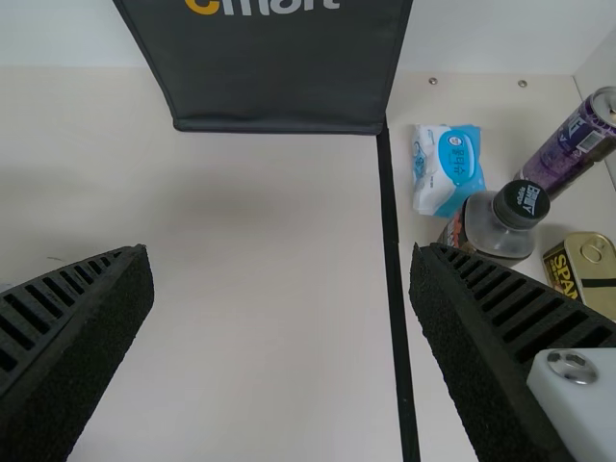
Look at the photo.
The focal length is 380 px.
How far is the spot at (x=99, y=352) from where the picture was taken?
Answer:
8.3 cm
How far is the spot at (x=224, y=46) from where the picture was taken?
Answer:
42.6 cm
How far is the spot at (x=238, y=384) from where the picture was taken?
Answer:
40.2 cm
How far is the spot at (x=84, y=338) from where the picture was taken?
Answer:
7.7 cm
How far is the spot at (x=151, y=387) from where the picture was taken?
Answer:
40.0 cm
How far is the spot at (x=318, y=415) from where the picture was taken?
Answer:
39.1 cm
